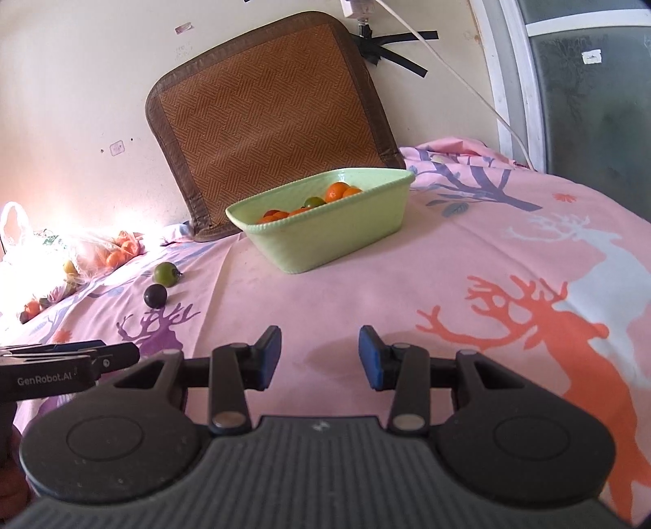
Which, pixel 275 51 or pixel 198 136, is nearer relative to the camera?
pixel 275 51

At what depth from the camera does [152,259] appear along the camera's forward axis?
0.459 meters

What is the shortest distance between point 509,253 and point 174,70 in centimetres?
56.4

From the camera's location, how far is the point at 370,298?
0.204 metres

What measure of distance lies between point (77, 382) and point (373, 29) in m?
0.614

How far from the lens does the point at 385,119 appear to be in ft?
1.561

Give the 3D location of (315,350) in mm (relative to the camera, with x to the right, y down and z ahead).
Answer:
(-1, 52, 173)

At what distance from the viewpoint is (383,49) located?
433 millimetres

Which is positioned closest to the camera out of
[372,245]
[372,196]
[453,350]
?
[453,350]

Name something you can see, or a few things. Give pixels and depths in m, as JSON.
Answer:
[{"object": "green fruit", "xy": [164, 273], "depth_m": 0.307}, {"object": "purple fruit", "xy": [156, 295], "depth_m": 0.268}]

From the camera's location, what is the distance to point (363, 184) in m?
0.365

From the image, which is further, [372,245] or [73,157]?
[73,157]

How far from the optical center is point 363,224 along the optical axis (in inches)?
10.32

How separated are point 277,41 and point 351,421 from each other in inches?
21.12

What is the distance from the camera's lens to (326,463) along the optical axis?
4.5 centimetres

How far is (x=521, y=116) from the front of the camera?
1.475 feet

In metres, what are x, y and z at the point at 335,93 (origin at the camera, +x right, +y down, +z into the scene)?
(0.029, -0.279, 0.451)

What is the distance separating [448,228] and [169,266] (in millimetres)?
294
